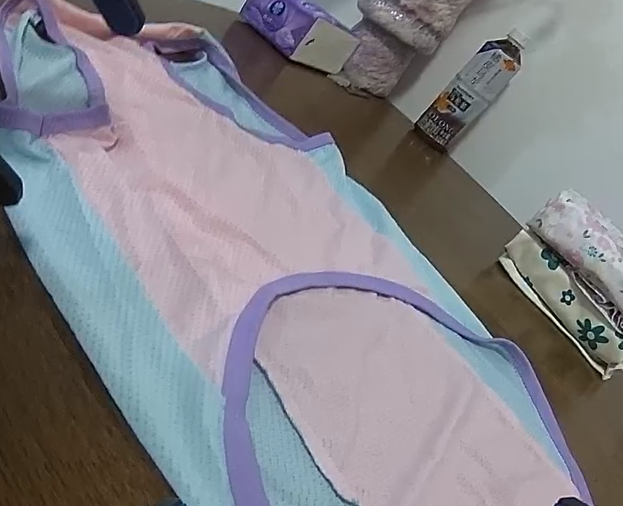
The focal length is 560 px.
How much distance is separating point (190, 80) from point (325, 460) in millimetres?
342

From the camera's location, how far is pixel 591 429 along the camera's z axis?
1.291 ft

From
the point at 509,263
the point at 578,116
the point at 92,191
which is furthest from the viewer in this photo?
the point at 578,116

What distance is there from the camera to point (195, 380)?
0.686 feet

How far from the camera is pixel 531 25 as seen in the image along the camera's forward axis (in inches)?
29.45

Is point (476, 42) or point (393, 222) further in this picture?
point (476, 42)

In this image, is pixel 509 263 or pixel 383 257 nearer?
pixel 383 257

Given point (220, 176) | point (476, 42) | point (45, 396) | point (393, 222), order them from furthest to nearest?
1. point (476, 42)
2. point (393, 222)
3. point (220, 176)
4. point (45, 396)

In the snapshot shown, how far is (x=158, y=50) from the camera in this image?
468 mm

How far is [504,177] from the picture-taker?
0.788 m

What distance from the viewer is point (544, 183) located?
0.754 meters

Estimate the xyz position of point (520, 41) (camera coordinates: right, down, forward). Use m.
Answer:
(0.277, -0.305, 0.710)

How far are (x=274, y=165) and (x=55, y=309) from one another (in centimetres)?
22.7

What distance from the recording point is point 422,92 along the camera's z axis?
85.2cm

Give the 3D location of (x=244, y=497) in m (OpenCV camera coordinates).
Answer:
(-0.024, 0.082, 0.178)

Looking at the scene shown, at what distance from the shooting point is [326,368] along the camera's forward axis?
0.264m

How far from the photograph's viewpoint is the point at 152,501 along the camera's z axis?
0.537ft

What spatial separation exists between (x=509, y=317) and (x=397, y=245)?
0.430 feet

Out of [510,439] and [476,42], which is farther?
[476,42]

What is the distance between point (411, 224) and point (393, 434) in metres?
0.262

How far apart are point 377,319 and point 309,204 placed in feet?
0.335

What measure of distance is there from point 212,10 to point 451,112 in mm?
355

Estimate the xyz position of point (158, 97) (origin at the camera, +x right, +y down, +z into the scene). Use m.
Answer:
(-0.109, -0.114, 0.386)
